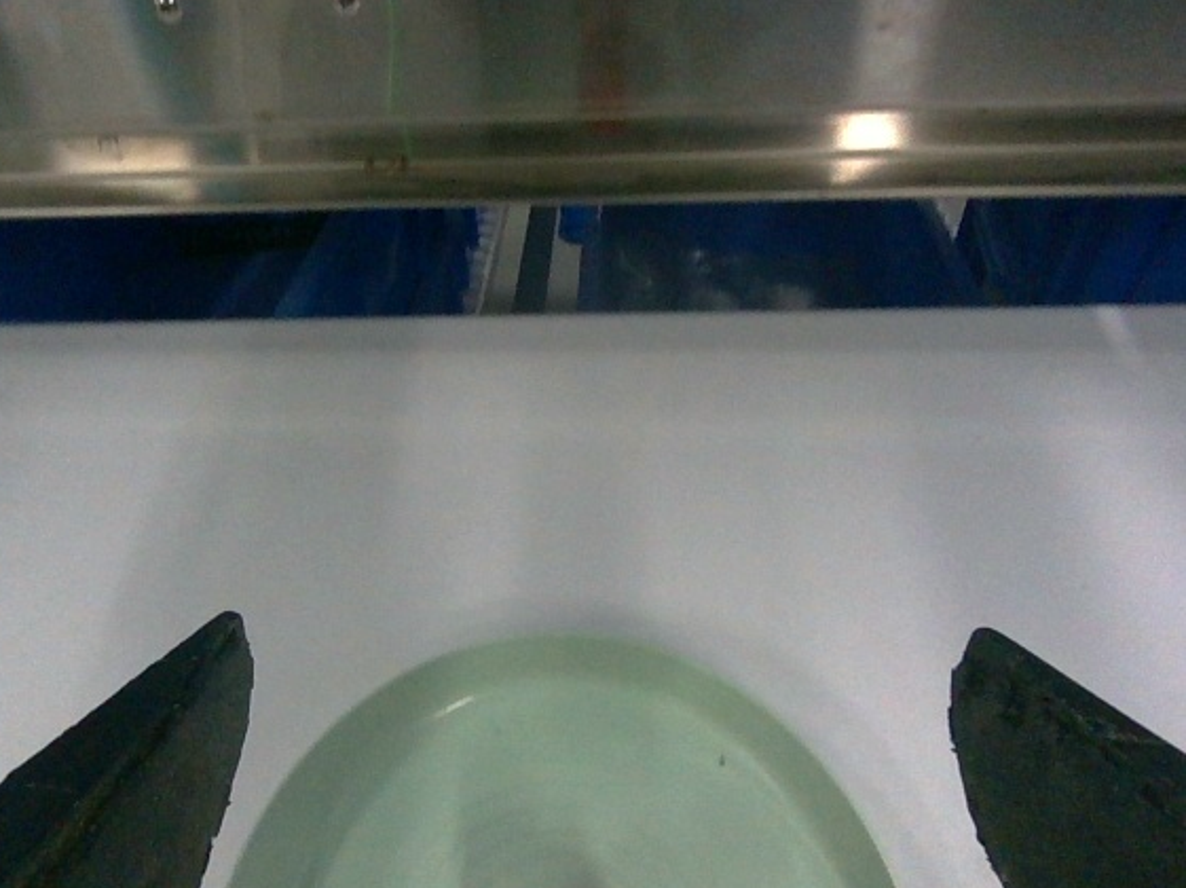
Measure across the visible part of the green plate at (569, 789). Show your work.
Actual size ≈ 16.1 cm
Opposite edges: (282, 789), (838, 789)
Apparent size = 838 - 282 = 556 px
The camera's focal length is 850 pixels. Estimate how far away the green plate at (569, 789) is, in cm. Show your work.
Distance from the camera = focal length * actual size / apparent size = 850 * 16.1 / 556 = 24.6 cm
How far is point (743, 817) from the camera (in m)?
0.247
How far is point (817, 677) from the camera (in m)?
0.273
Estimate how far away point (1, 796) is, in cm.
7.0
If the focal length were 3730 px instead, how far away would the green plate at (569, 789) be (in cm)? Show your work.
Distance from the camera = focal length * actual size / apparent size = 3730 * 16.1 / 556 = 108.0 cm
